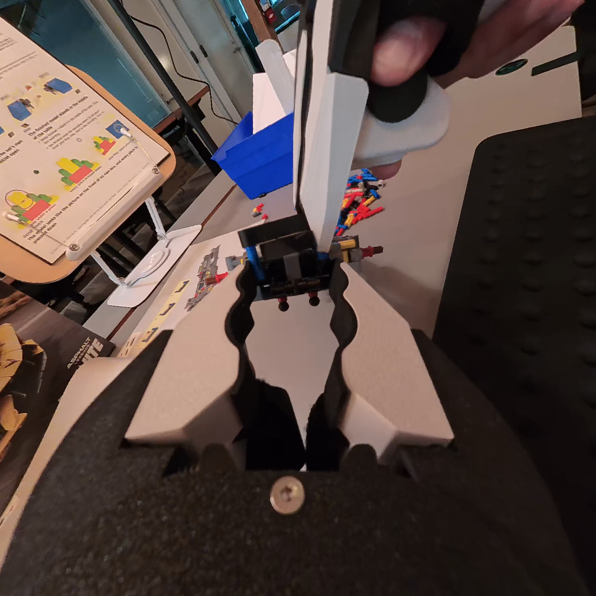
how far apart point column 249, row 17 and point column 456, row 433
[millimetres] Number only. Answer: 4997
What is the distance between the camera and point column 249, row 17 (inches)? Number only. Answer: 139.0
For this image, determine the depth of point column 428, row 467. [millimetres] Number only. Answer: 58
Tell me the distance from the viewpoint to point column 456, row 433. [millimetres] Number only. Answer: 64
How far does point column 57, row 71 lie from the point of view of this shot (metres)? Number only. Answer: 0.457
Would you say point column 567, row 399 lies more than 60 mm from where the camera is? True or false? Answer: True
